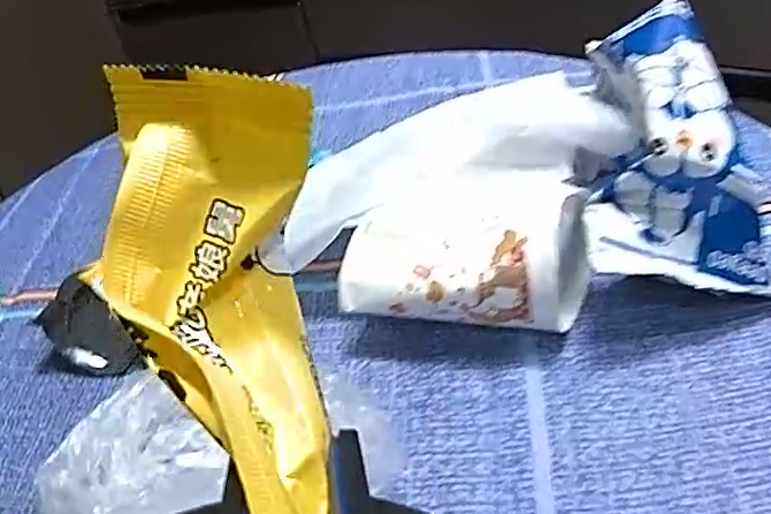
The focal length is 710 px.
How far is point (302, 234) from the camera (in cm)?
29.0
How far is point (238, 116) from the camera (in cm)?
12.5
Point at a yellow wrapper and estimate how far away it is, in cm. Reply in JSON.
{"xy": [222, 248], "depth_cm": 12.9}
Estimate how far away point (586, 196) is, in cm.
24.1
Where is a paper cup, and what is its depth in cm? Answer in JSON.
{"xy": [464, 265], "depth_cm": 24.5}
